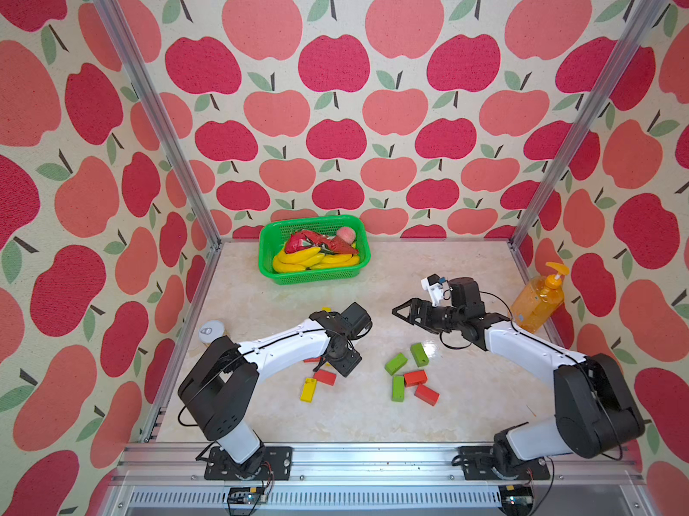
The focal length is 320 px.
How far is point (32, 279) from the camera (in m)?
0.543
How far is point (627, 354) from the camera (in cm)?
76.1
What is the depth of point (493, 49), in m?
0.799
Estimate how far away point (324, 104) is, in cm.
89.9
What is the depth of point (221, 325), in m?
0.932
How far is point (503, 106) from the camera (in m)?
0.901
